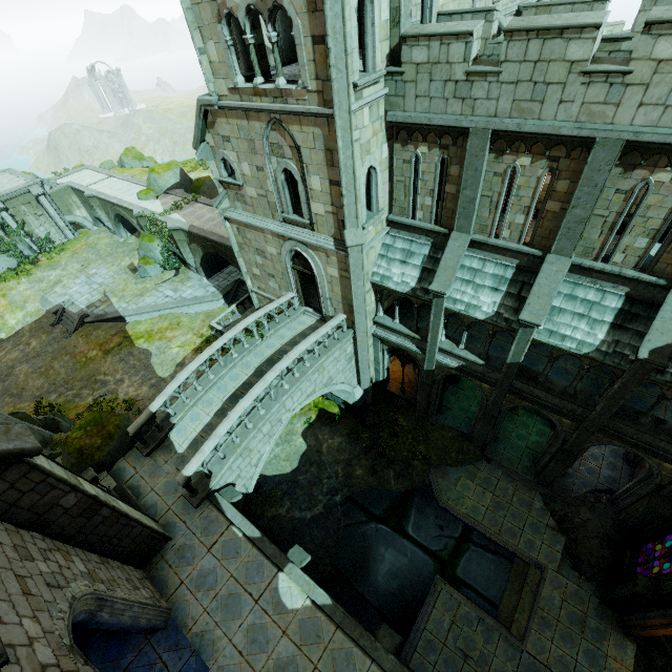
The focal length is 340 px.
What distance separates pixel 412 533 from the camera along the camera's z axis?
1580 cm

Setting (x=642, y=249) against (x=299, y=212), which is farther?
(x=299, y=212)

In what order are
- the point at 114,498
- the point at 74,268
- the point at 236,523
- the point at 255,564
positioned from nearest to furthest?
the point at 114,498 → the point at 255,564 → the point at 236,523 → the point at 74,268

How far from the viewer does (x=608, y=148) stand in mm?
8375

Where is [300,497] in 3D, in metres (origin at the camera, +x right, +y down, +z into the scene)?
(-1.78, 8.16, 17.02)

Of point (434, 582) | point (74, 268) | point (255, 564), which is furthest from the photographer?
point (74, 268)

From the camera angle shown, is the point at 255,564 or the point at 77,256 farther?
the point at 77,256

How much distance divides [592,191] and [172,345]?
84.6ft

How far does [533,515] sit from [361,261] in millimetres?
14044

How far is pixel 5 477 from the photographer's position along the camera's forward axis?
627 cm

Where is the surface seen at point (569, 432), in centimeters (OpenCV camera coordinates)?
(952, 391, 1369)

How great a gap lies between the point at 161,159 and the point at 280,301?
81.0 metres

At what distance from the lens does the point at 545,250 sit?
36.1 feet

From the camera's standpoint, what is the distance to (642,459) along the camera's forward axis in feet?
51.6

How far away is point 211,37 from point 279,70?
2.80 meters

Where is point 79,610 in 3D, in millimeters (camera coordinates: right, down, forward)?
(-4946, 5289, 6473)

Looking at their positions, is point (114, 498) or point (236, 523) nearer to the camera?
point (114, 498)

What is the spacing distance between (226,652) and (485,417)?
12766 mm

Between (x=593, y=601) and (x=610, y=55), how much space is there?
1905 cm

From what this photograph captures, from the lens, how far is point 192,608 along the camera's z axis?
31.0ft

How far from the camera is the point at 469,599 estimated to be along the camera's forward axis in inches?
550

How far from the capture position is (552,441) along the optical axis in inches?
589

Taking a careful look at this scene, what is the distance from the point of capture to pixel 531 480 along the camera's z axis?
16359 millimetres
